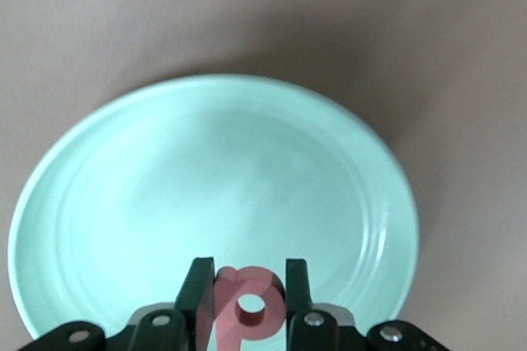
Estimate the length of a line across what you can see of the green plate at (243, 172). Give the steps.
Physical span ≈ 17.9 cm
Edge pixels: (16, 208), (412, 201)
Span in pixels = √((412 − 16)² + (208 − 201)²) = 396 px
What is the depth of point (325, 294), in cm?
25.5
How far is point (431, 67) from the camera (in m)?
0.229
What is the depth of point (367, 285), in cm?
24.9
